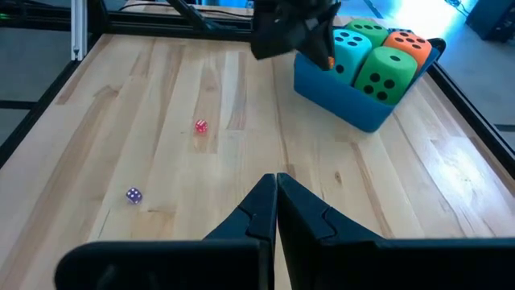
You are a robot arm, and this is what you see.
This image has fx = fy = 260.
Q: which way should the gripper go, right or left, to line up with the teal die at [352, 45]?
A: Right.
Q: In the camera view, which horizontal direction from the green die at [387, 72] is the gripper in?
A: Left.
